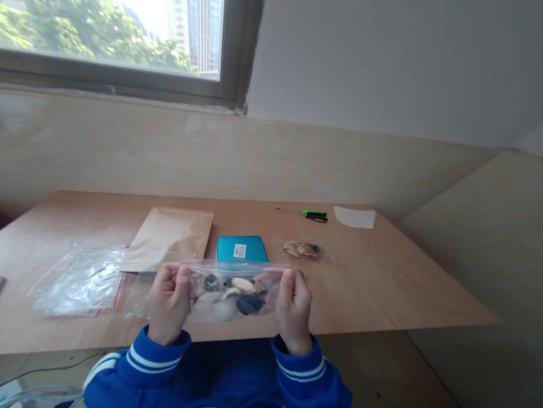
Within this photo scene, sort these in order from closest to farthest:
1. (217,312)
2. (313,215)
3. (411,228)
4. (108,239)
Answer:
(217,312) → (108,239) → (313,215) → (411,228)

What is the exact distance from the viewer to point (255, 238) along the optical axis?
0.51 m

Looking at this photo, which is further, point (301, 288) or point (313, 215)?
point (313, 215)

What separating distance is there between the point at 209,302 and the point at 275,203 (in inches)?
20.99

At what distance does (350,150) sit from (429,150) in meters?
0.25

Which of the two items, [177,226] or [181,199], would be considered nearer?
[177,226]

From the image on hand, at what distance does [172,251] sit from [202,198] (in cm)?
32.0

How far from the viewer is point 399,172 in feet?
2.36

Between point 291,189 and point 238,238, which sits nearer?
point 238,238

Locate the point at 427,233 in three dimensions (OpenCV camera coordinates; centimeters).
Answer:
(68.8, 17.9, 92.6)

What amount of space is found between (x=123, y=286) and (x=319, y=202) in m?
0.71

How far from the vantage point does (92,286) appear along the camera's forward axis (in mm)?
318

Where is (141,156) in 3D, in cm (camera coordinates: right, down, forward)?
(-38.4, -18.6, 48.4)

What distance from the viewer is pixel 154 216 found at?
0.46 metres

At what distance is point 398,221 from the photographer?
3.138ft

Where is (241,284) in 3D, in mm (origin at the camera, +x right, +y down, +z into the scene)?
(-42, 149, 245)

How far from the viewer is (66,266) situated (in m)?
0.33

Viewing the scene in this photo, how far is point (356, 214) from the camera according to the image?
76.8 centimetres

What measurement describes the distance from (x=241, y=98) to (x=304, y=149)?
258 mm

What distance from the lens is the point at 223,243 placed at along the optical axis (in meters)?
0.48

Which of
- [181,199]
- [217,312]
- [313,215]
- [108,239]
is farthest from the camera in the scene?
[313,215]

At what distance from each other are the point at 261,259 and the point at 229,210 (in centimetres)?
25.9

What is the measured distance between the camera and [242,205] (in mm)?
672
